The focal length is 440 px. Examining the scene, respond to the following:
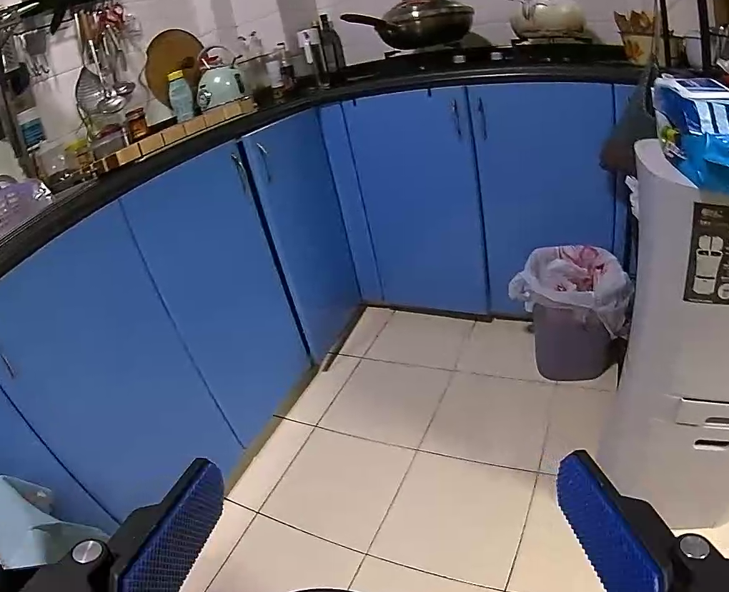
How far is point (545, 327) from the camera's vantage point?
3.456ft

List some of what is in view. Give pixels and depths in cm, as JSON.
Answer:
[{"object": "white appliance", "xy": [726, 350], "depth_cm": 44.1}, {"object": "small lined bin", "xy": [575, 314], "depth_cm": 95.9}]

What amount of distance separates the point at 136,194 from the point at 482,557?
98.7 centimetres

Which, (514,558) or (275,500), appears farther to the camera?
(275,500)

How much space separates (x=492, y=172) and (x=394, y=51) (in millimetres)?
581

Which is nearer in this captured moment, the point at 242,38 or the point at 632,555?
the point at 632,555

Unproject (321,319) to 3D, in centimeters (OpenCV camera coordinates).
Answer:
(-13.3, 7.2, 134.6)

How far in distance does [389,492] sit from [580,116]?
1021 millimetres

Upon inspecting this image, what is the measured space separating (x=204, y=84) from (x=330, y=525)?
53.81 inches

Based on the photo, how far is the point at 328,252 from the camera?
1.360m

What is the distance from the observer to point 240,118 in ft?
3.248

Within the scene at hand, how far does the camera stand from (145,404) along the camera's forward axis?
79.8cm

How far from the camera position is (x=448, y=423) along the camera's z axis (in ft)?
3.529

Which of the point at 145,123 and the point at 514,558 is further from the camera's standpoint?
the point at 145,123

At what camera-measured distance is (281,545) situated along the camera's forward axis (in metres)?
0.853

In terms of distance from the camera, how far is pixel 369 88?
1143mm

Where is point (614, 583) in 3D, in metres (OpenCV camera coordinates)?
(0.052, 0.059, 0.066)

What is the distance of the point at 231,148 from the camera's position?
971mm
